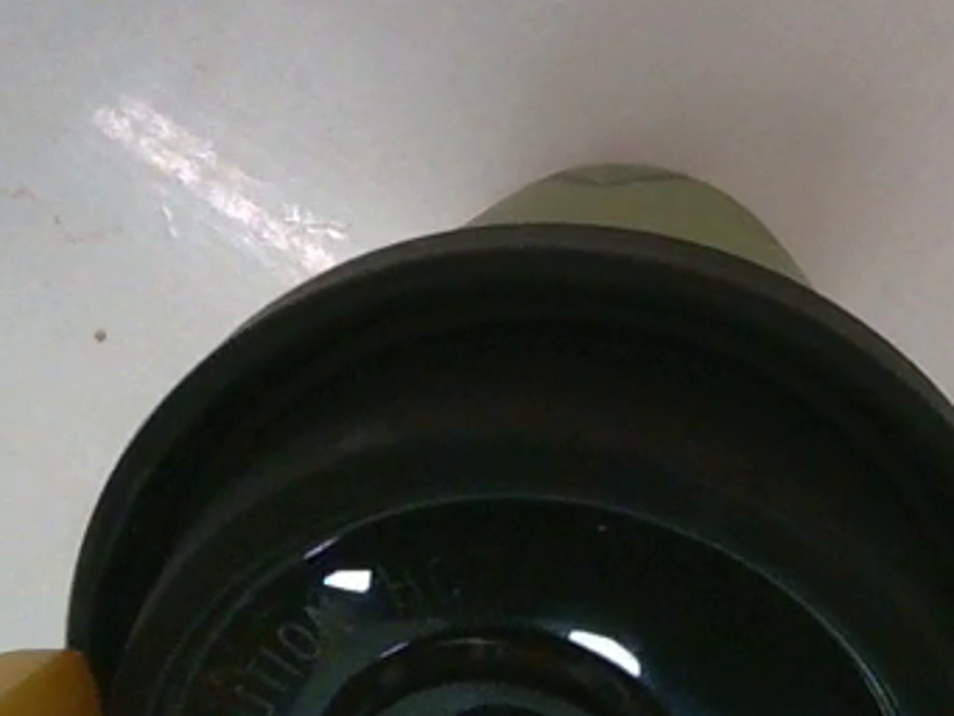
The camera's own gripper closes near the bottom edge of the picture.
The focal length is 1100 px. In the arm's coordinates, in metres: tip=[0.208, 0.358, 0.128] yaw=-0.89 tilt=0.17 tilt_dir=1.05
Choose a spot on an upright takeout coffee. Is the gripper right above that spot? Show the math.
Upright takeout coffee: at (572, 597)
Where the gripper would land: (609, 709)
Offset right in the picture ≈ -0.003 m
Offset up in the picture ≈ 0.018 m
Picture right, in the arm's axes = (cos(yaw), sin(yaw)) = (cos(-0.89), sin(-0.89)) = (0.629, -0.777)
Picture up, in the arm's axes = (-sin(yaw), cos(yaw)) = (0.777, 0.629)
Move = offset right × picture right + offset up × picture up = -0.003 × (0.629, -0.777) + 0.018 × (0.777, 0.629) = (0.012, 0.014) m
New position = tip + move = (0.208, 0.358) + (0.012, 0.014) = (0.220, 0.372) m
Distance to move = √(0.012² + 0.014²) = 0.018 m
Lined up (within 0.02 m)? 0.018 < 0.02, so yes
